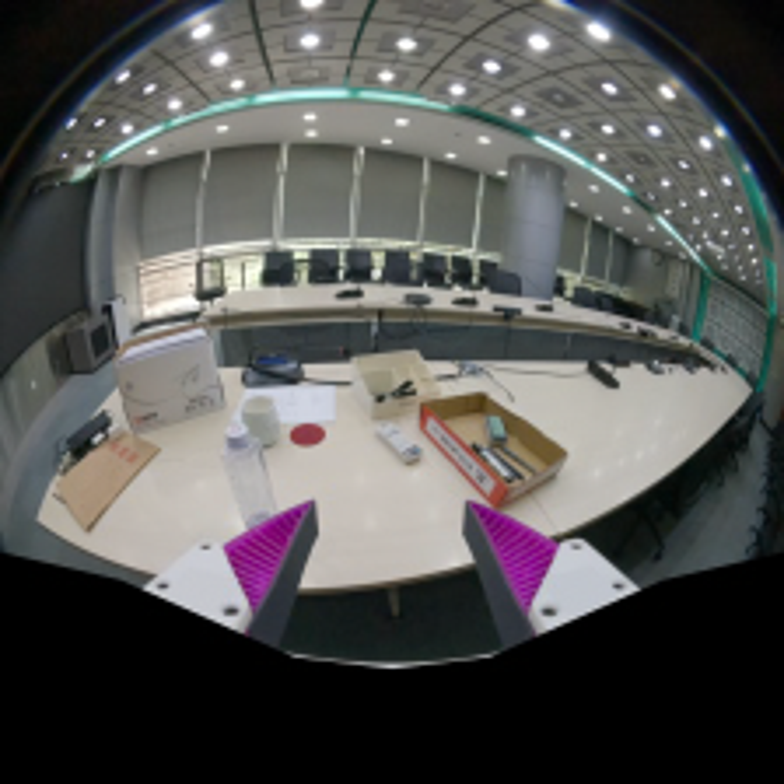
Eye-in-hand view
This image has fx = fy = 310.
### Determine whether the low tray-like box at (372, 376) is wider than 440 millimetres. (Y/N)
N.

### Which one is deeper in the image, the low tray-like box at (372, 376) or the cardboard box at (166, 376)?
It's the low tray-like box.

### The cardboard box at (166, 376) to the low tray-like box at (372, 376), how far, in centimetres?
~59.6 centimetres

